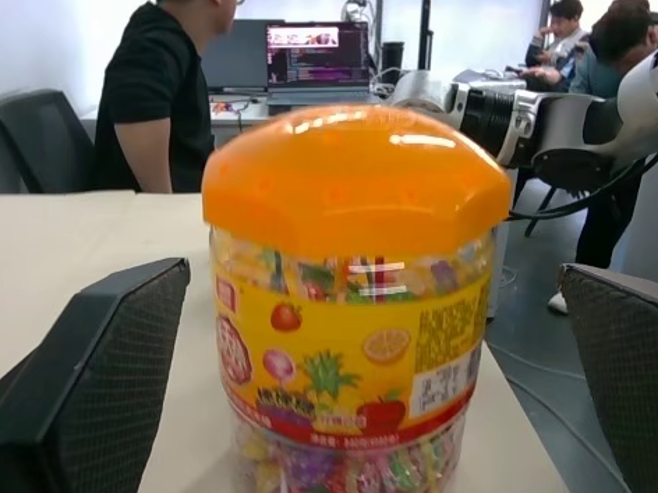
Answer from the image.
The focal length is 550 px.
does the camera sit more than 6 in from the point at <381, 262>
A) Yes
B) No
A
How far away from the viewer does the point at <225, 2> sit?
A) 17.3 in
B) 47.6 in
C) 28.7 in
B
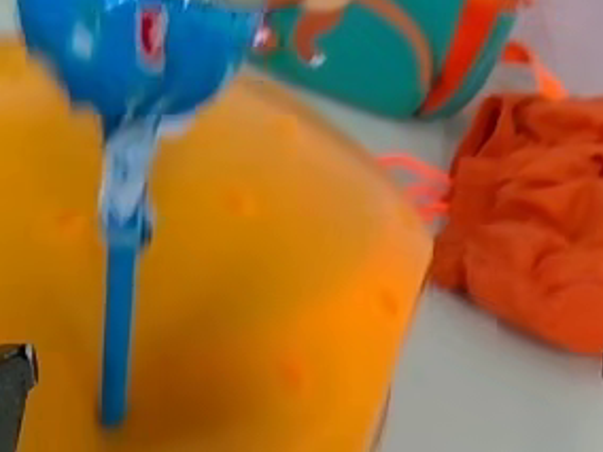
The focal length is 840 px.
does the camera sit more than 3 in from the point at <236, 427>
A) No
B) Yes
B
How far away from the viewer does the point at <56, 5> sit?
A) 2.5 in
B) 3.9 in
B
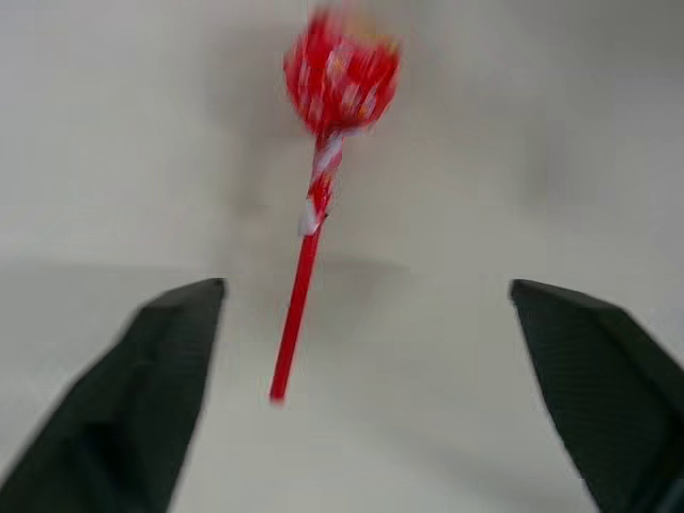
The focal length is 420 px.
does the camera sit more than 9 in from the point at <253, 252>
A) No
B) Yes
A
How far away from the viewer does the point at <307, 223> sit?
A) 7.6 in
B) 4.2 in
B
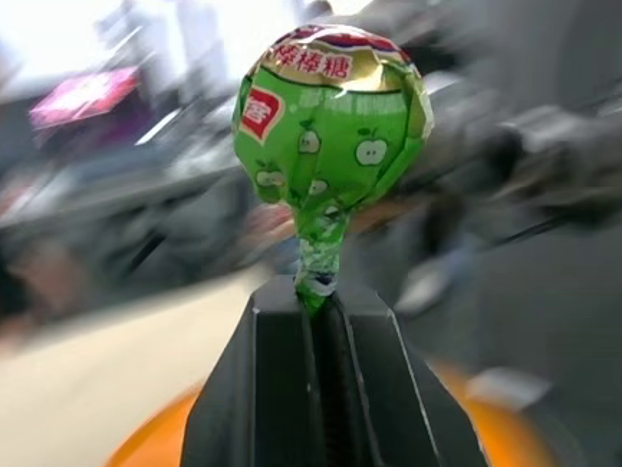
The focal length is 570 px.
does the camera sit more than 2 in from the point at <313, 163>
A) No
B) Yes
B
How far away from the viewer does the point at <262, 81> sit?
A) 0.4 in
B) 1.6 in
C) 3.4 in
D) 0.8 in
C
